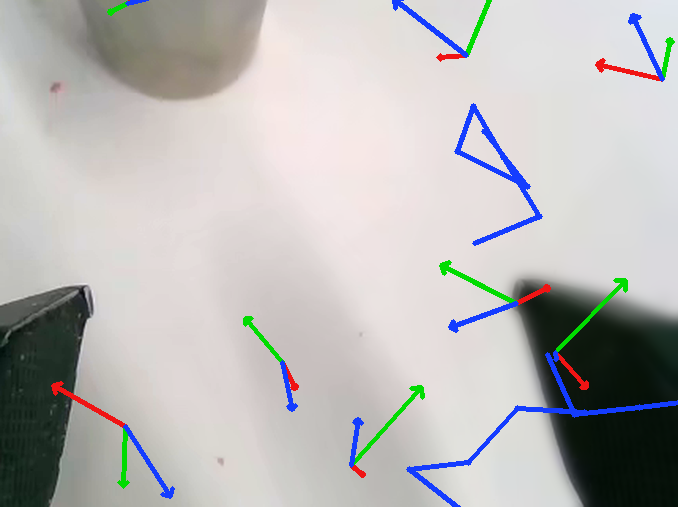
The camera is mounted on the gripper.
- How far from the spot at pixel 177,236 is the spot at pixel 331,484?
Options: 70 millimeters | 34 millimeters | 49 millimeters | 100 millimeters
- 70 millimeters
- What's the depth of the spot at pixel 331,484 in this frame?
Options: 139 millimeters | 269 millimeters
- 139 millimeters
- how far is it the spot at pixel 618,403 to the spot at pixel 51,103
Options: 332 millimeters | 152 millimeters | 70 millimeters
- 152 millimeters
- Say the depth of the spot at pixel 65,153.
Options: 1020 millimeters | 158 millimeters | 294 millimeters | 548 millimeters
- 158 millimeters
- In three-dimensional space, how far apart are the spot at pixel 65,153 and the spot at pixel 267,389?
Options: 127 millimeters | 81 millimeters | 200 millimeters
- 81 millimeters
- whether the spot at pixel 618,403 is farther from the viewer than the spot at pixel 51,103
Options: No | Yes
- No
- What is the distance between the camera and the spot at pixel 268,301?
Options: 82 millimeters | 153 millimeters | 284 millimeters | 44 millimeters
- 153 millimeters
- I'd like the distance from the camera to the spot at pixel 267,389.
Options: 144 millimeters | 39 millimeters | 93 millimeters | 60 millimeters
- 144 millimeters
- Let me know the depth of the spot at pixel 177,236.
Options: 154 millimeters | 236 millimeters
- 154 millimeters
